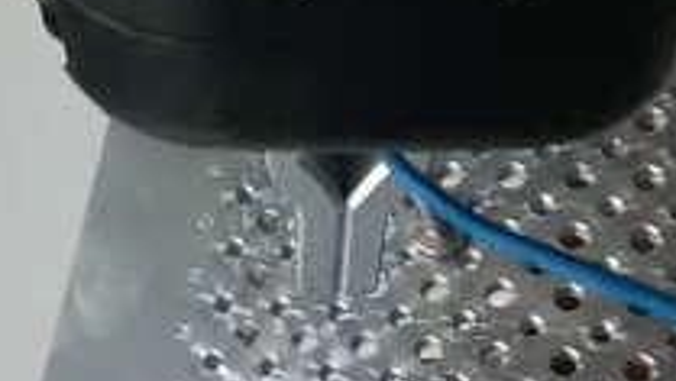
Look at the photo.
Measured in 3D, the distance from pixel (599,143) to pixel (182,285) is 14 cm.
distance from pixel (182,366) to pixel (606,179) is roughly 15 cm
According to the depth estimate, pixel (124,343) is 33 cm from the camera.
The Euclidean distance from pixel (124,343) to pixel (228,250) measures 5 cm.
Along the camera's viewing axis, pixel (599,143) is 32 cm out.
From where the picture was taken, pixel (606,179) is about 31 cm away.
